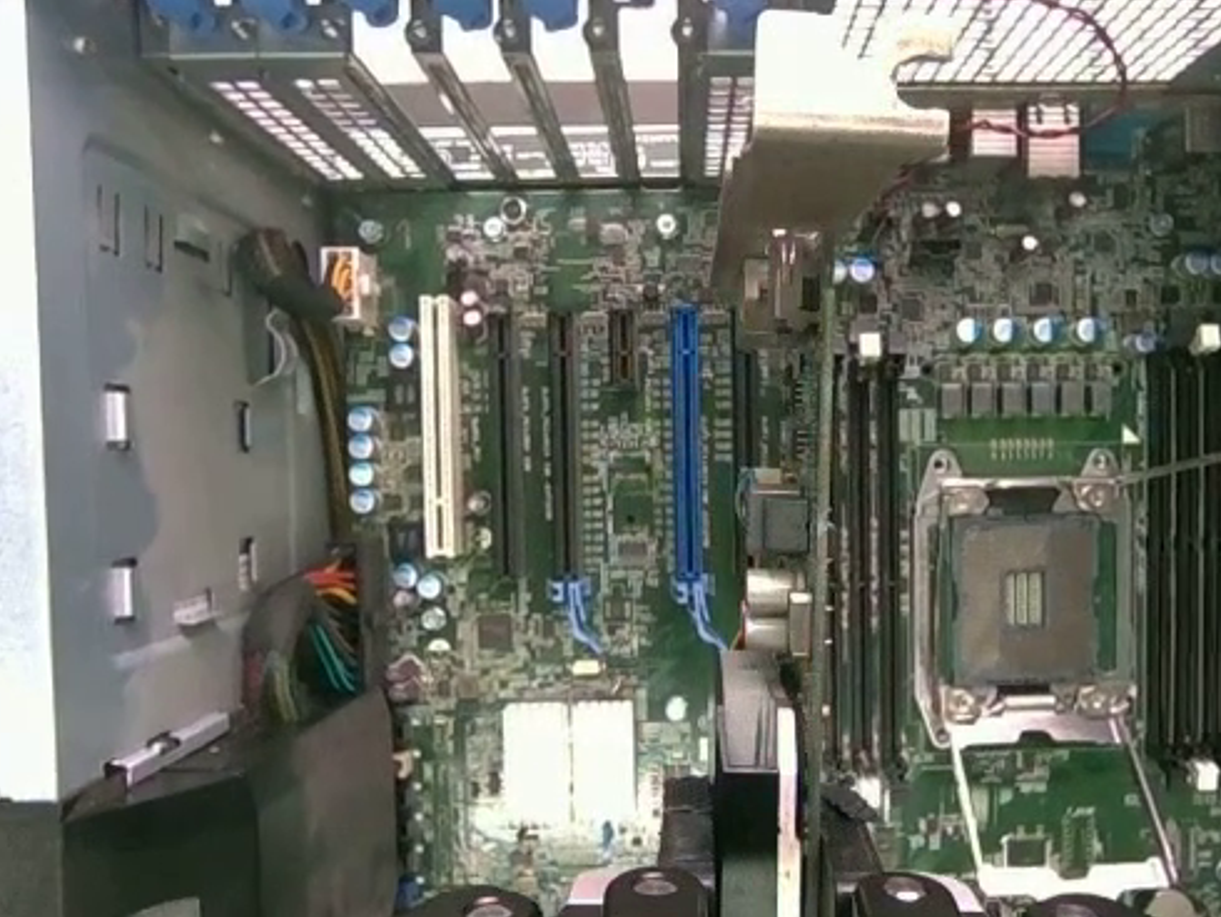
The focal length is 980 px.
Prompt: Depth estimate for the CPU socket, please. Answer in millimetres.
Response: about 338 millimetres

Prompt: What width must the gripper clear to close on the CPU socket, in millimetres?
Response: about 77 millimetres

